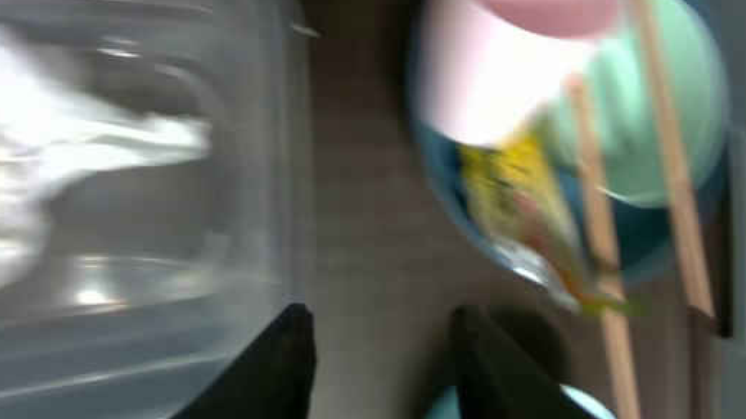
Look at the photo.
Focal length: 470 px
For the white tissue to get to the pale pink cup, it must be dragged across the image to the right.
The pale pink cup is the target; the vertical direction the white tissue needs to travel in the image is up.
